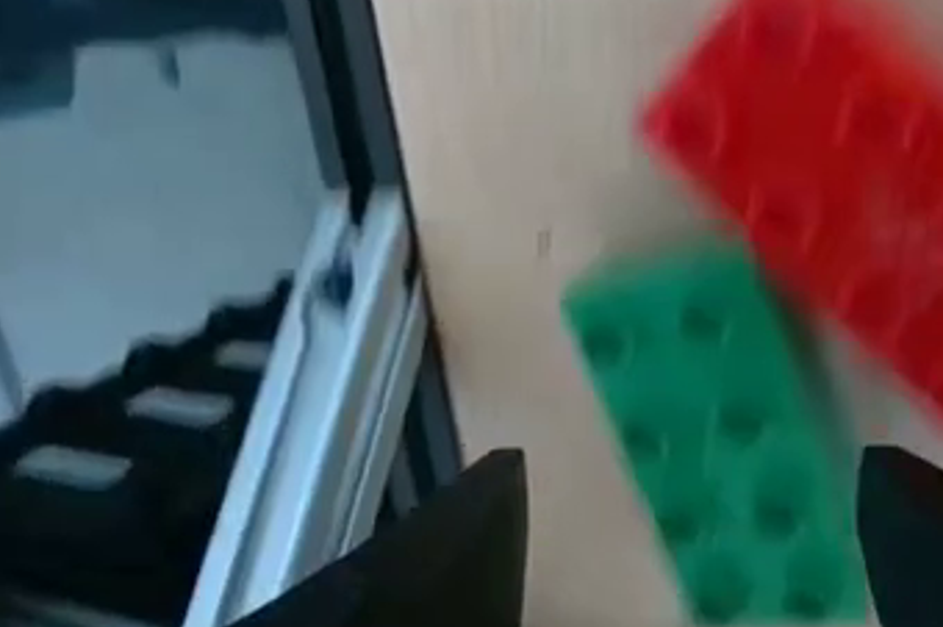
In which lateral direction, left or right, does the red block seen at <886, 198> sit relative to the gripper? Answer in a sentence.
The lateral correction needed for the red block seen at <886, 198> is to the right.

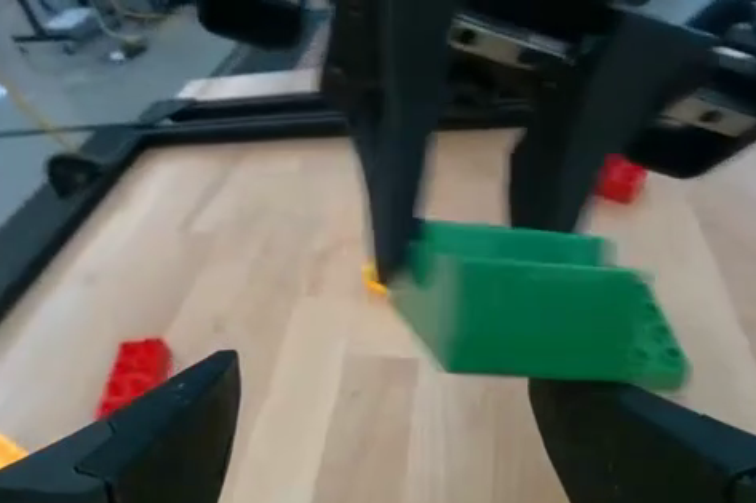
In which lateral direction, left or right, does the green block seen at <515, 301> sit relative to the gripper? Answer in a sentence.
The lateral correction needed for the green block seen at <515, 301> is to the right.

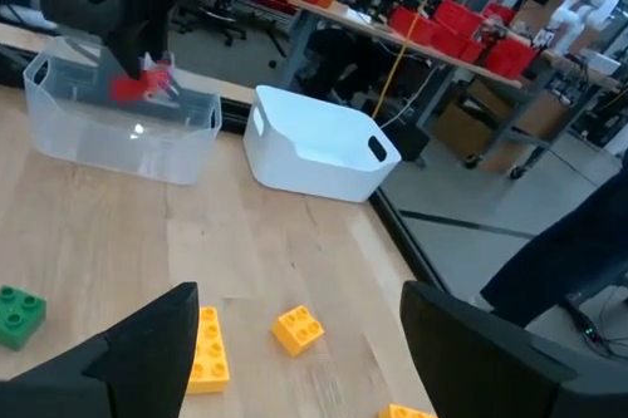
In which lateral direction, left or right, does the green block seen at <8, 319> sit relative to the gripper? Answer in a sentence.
The lateral correction needed for the green block seen at <8, 319> is to the left.

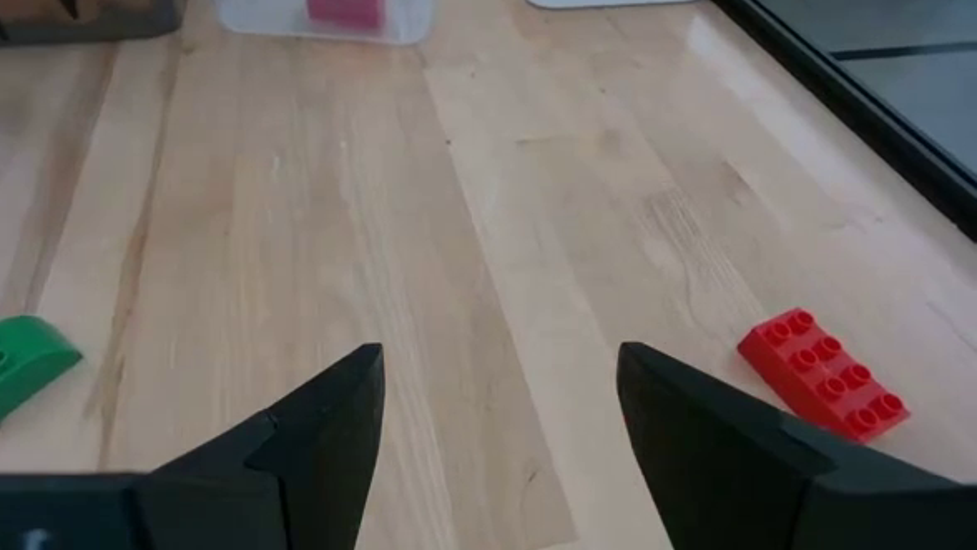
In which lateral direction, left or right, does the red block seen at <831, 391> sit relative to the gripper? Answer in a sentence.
The lateral correction needed for the red block seen at <831, 391> is to the right.

